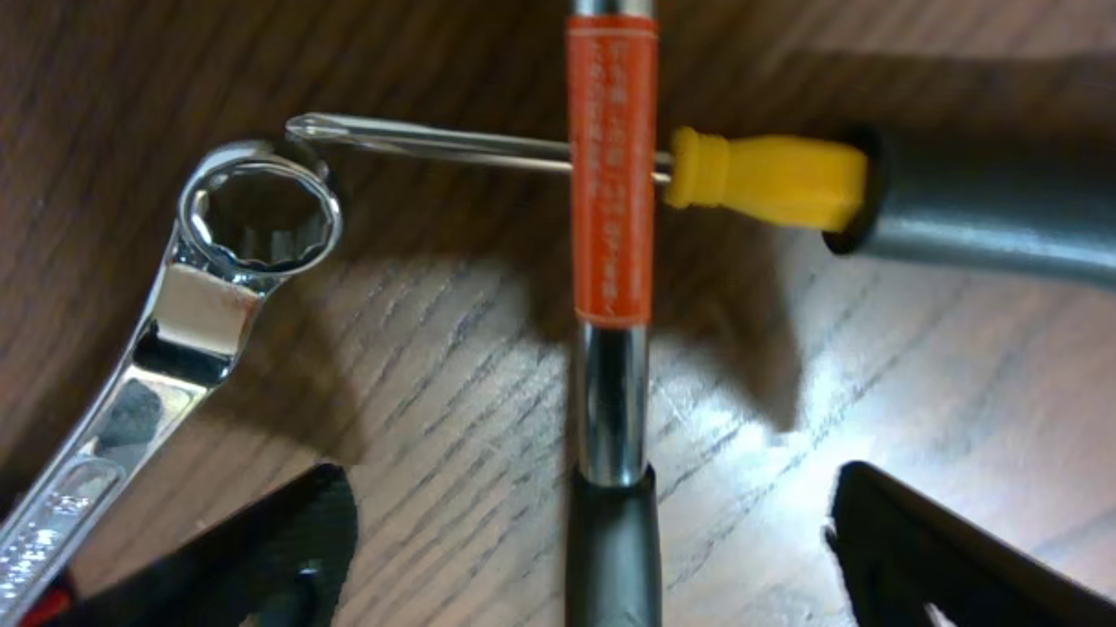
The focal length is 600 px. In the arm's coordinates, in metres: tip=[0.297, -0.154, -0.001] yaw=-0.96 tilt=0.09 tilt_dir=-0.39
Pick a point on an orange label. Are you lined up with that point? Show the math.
Orange label: pixel (611, 39)
Where the gripper would land: (581, 512)
Gap right in the picture ≈ 0.002 m
Gap up in the picture ≈ 0.069 m
Picture right, in the arm's axes = (cos(yaw), sin(yaw)) = (cos(-0.96), sin(-0.96)) = (0.574, -0.819)
Picture up, in the arm's axes = (-sin(yaw), cos(yaw)) = (0.819, 0.574)
Move = gap right * picture right + gap up * picture up = 0.002 * (0.574, -0.819) + 0.069 * (0.819, 0.574) = (0.058, 0.038) m
Target = tip + move = (0.297, -0.154) + (0.058, 0.038) = (0.355, -0.116) m
Length of the move = sqrt(0.058^2 + 0.038^2) = 0.069 m
Lined up (within 0.02 m)? 0.069 >= 0.02, so no
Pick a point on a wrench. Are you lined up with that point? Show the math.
Wrench: pixel (260, 219)
Where the gripper would land: (581, 512)
Gap right in the picture ≈ -0.044 m
Gap up in the picture ≈ 0.047 m
Picture right, in the arm's axes = (cos(yaw), sin(yaw)) = (cos(-0.96), sin(-0.96)) = (0.574, -0.819)
Picture up, in the arm's axes = (-sin(yaw), cos(yaw)) = (0.819, 0.574)
Move = gap right * picture right + gap up * picture up = -0.044 * (0.574, -0.819) + 0.047 * (0.819, 0.574) = (0.013, 0.063) m
Target = tip + move = (0.297, -0.154) + (0.013, 0.063) = (0.310, -0.091) m
Length of the move = sqrt(0.013^2 + 0.063^2) = 0.064 m
Lined up (within 0.02 m)? 0.064 >= 0.02, so no
